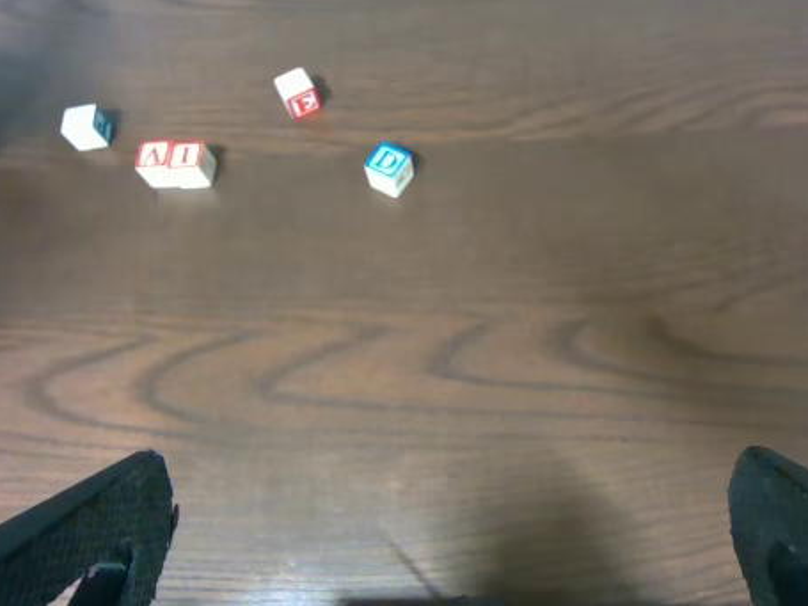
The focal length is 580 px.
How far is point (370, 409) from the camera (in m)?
0.435
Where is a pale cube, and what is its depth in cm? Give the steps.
Pixel: (86, 125)
Endpoints: (87, 105), (87, 150)
Apparent span = 150 - 105 = 45 px
Real span: about 4.2 cm
Distance from the camera = focal length * real span / apparent span = 580 * 4.2 / 45 = 54.1 cm
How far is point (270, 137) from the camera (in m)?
0.554
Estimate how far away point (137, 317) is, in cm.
48.4
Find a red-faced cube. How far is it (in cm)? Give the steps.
Pixel: (299, 96)
Endpoints: (288, 72), (308, 113)
Apparent span = sqrt((308 - 288)^2 + (113 - 72)^2) = 46 px
Real span: about 4.1 cm
Distance from the camera = focal length * real span / apparent span = 580 * 4.1 / 46 = 51.7 cm
